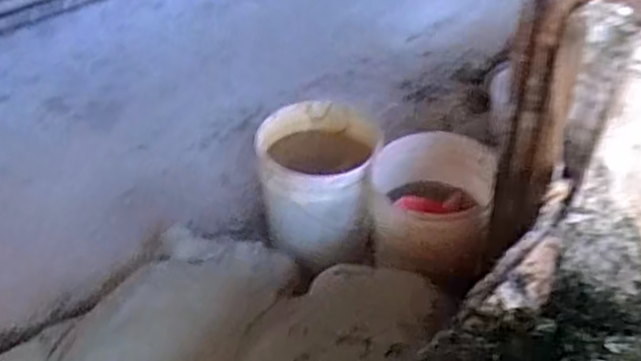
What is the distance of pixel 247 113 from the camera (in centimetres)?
253.8

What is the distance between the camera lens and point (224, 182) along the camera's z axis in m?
2.337

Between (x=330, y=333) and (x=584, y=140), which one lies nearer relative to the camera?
(x=584, y=140)

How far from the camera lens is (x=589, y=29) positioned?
2.840 feet

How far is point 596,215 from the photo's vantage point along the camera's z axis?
93.5 centimetres

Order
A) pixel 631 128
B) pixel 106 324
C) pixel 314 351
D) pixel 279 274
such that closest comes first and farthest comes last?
pixel 631 128
pixel 314 351
pixel 106 324
pixel 279 274

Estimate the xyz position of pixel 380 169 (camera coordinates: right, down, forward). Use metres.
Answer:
(0.143, -0.027, 1.638)

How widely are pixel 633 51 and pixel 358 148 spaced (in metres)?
0.985

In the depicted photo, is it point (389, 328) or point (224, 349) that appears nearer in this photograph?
point (389, 328)

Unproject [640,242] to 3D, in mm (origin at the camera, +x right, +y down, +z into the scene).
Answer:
(435, 84, 928)

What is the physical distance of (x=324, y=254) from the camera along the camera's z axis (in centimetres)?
177.6

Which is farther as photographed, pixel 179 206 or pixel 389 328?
pixel 179 206

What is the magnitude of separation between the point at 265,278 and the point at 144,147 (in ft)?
3.312

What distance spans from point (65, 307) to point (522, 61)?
1332 mm

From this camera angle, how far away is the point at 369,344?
1168 millimetres

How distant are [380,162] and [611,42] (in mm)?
828

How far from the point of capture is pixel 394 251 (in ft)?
5.602

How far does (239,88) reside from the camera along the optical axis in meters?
2.685

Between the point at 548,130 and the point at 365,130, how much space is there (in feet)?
2.731

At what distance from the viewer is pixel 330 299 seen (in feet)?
4.412

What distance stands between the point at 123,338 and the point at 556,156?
0.923 m

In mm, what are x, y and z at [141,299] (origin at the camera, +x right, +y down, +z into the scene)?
(-384, 255, 1464)

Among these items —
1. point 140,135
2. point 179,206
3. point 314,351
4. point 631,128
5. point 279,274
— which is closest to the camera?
point 631,128
